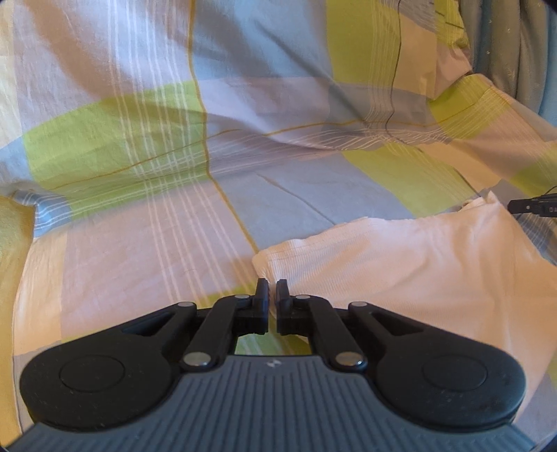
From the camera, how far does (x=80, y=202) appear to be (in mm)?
209

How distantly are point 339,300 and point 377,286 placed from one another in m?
0.03

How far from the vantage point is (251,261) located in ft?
0.63

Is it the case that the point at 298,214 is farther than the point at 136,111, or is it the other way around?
the point at 298,214

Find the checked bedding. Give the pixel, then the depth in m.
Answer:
(173,156), 0.231 m

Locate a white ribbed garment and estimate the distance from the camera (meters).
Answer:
(417,263), 0.179 meters

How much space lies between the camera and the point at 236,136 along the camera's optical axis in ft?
0.85

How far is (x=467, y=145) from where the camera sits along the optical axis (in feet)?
1.32

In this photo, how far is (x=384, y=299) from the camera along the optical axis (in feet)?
0.52

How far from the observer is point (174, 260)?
187 millimetres

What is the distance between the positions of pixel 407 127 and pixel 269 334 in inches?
18.43

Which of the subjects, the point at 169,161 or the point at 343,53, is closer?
the point at 169,161

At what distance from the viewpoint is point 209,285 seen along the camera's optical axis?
17.4 centimetres

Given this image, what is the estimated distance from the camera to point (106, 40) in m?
0.13

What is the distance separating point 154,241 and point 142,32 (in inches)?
6.86

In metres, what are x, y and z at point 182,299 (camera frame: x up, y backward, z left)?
(-0.052, -0.163, 0.061)

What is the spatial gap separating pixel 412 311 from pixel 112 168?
0.879ft

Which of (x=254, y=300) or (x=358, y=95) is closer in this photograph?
(x=254, y=300)

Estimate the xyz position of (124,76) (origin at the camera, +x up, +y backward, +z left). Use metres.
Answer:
(0.115, -0.156, 0.117)
